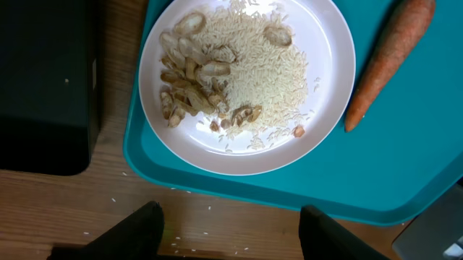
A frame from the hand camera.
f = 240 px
Looking at the image, the carrot @ (410, 19) is positioned relative to the brown crumb @ (299, 131) in this vertical direction: up.
With the camera unmoved, the horizontal direction the carrot @ (410, 19) must move in to be centred is left.
the on-screen vertical direction for getting the white plate @ (315, 21) to the brown crumb @ (299, 131) is down
Since the carrot @ (410, 19) won't move, the white plate @ (315, 21) must go to the right in the image to meet it.
The photo shows the carrot @ (410, 19), relative to the brown crumb @ (299, 131), on the right.
